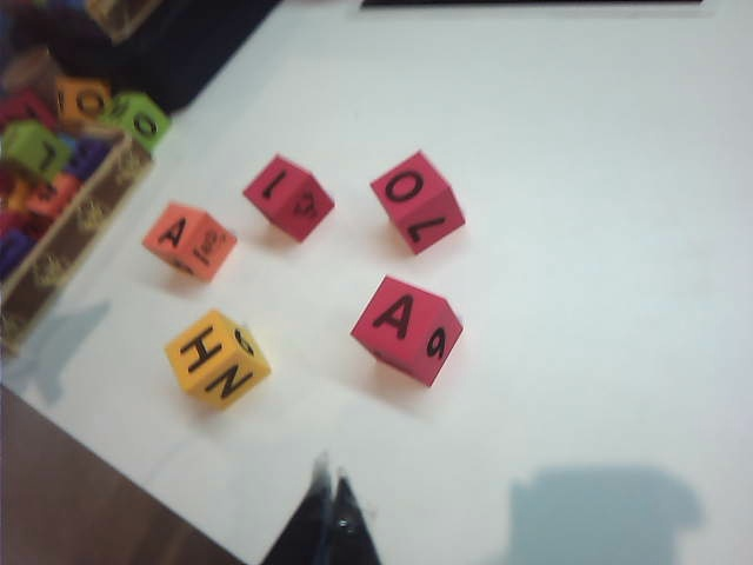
lateral correction for the orange block near x=186, y=238: left
the pink-red block near x=408, y=326 lateral offset from jaws (metres; count right as positive): 0.021
end effector approach distance the orange block near x=186, y=238 (metres): 0.359
